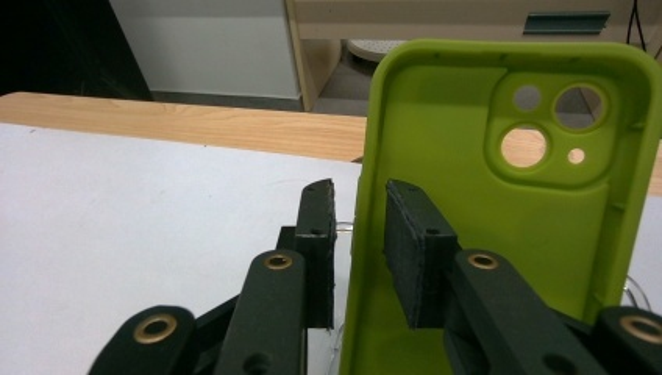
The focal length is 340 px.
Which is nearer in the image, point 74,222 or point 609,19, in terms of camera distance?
point 74,222

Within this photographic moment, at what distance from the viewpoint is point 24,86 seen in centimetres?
117.0

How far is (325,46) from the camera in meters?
1.61

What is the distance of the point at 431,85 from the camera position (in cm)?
10.6

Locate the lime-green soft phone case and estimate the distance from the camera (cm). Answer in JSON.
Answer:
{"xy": [500, 194], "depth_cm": 10.5}

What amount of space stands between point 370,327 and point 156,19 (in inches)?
64.10

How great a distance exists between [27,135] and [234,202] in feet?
0.89

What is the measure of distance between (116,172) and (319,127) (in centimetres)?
18.5

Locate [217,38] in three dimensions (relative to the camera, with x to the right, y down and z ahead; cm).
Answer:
(-45.3, -59.9, 136.2)

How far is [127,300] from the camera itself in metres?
0.19

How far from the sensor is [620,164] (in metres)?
0.09

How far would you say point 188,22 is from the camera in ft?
4.43

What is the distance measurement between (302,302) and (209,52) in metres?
1.56

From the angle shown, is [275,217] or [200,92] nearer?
[275,217]

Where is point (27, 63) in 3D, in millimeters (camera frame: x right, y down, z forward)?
(-1028, -419, 1145)

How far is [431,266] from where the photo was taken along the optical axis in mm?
70

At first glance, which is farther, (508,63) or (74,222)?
(74,222)

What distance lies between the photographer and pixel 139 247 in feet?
0.73
